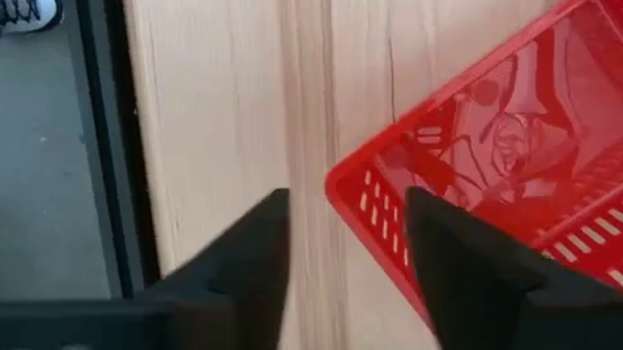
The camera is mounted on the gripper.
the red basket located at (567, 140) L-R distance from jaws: right by 0.109 m
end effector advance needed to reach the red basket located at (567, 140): 0.088 m
